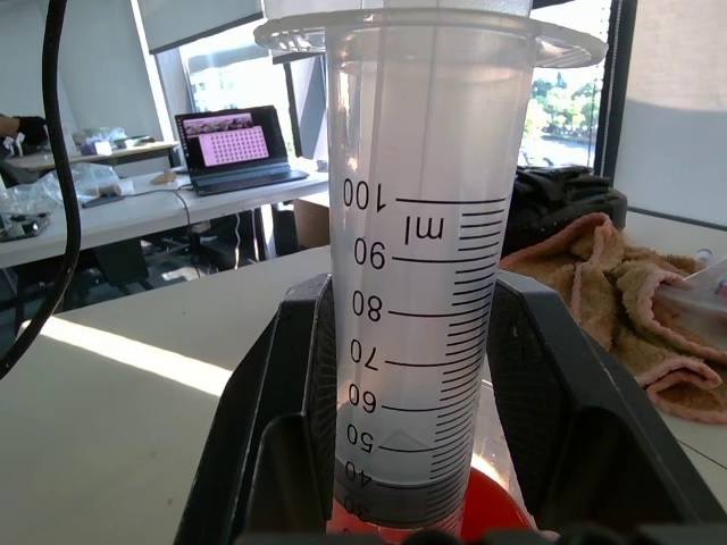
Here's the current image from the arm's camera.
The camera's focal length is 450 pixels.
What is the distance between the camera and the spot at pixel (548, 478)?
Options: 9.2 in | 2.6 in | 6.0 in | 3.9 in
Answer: 2.6 in
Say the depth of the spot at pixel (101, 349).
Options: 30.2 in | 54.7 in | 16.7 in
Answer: 16.7 in
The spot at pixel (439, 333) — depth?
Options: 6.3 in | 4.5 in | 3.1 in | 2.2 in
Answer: 3.1 in
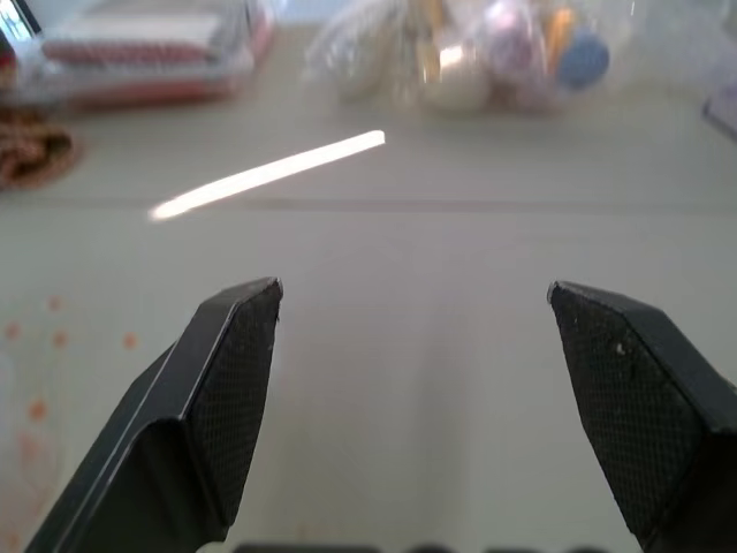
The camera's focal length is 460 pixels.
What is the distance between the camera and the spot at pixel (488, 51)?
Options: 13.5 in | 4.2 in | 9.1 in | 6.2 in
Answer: 13.5 in
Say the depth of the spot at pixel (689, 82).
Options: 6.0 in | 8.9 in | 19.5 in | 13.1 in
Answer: 13.1 in
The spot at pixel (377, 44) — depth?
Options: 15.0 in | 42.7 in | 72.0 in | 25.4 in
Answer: 15.0 in
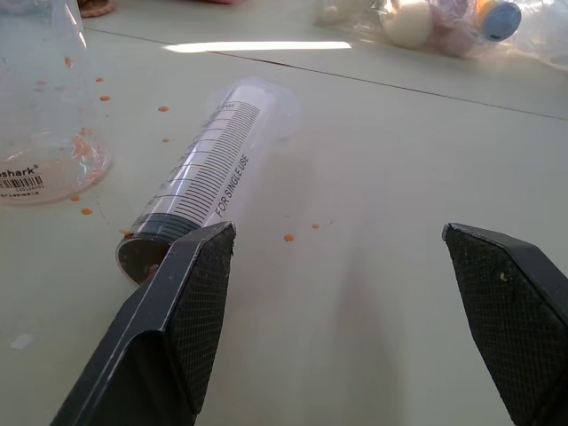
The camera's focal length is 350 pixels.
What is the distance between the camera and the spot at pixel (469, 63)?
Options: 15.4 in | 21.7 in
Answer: 15.4 in
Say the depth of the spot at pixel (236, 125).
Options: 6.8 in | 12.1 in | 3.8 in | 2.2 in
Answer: 6.8 in
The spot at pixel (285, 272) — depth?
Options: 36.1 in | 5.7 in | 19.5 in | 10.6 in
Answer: 5.7 in
